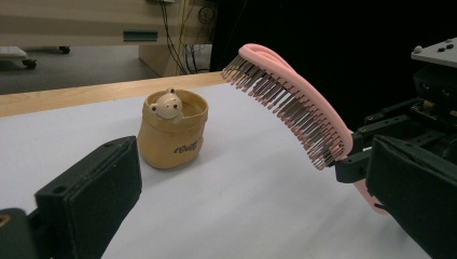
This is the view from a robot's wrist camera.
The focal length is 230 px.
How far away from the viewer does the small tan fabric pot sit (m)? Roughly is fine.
Approximately 0.26 m

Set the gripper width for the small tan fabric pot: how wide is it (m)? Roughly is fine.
Approximately 0.07 m

